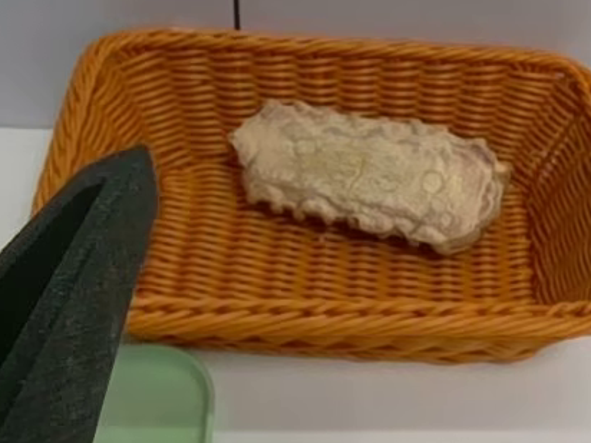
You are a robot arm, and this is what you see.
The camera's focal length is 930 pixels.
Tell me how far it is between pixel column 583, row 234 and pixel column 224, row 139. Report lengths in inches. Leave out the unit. 8.8
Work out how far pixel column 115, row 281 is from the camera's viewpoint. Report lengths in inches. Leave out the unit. 4.3
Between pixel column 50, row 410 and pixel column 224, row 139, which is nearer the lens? pixel column 50, row 410
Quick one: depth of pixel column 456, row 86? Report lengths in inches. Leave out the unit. 21.5
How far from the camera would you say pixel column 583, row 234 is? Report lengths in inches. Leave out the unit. 19.3
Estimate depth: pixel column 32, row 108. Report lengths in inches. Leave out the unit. 23.7
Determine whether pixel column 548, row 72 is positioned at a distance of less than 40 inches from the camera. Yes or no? Yes.
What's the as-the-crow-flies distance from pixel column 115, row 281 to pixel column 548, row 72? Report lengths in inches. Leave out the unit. 18.4
